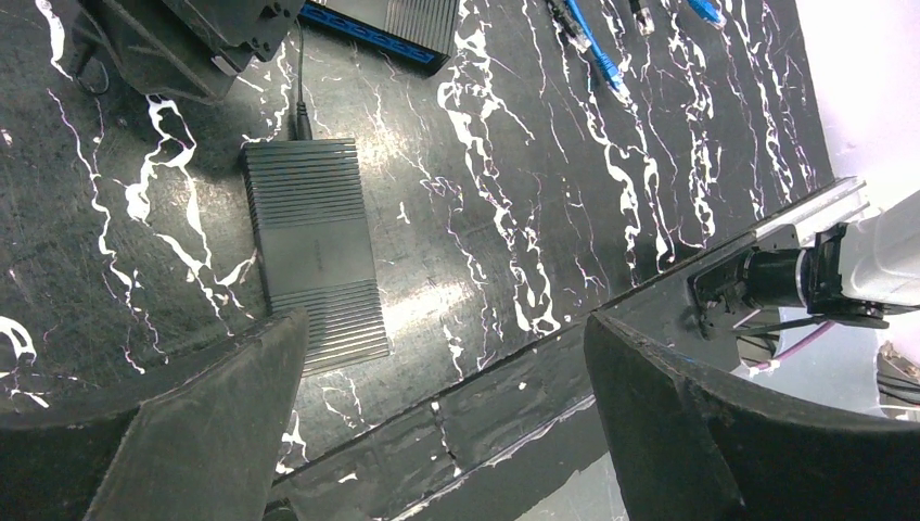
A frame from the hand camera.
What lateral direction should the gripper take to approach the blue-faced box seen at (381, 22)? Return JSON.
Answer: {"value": "left"}
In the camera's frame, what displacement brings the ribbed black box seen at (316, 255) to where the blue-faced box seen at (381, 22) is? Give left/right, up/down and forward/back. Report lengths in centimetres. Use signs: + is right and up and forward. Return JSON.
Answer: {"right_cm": 3.5, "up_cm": 15.3, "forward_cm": 2.2}
